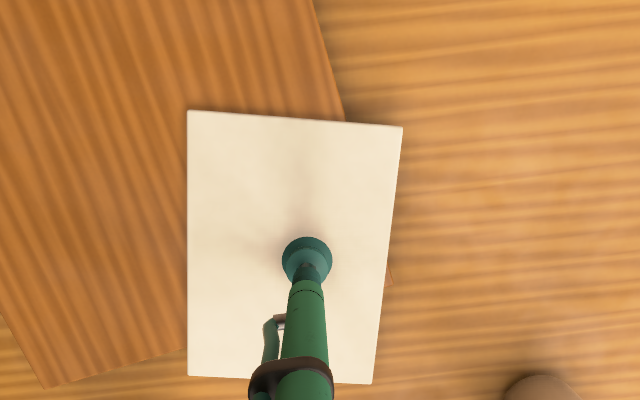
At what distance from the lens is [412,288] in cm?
25.3

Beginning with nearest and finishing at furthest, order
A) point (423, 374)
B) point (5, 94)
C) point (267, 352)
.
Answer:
point (267, 352) < point (5, 94) < point (423, 374)

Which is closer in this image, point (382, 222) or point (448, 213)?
point (382, 222)

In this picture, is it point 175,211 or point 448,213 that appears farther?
point 448,213

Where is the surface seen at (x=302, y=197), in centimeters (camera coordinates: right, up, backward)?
(-1.1, 0.2, -21.3)

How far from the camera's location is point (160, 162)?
212mm

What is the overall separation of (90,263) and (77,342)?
6.0 cm

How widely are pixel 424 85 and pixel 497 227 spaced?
4.47 inches

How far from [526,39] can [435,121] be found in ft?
0.248

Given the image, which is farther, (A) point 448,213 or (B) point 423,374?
(B) point 423,374

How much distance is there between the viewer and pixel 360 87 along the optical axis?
0.733ft

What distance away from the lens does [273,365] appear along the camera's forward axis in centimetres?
11.0

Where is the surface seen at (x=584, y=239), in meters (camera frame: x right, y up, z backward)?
(0.193, -0.029, -0.249)

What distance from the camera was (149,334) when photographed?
236mm

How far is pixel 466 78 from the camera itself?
22.4 cm

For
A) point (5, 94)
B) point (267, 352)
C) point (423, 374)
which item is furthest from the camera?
point (423, 374)

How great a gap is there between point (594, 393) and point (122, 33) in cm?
42.7

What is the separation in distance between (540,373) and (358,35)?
0.290 meters

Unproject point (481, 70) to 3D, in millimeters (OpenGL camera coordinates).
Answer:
(105, 85, -223)

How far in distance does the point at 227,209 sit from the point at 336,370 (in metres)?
0.135

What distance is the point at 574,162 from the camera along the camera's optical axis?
9.33 inches

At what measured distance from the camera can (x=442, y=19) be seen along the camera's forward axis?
0.216 metres

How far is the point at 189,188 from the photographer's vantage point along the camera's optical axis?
21.0 centimetres
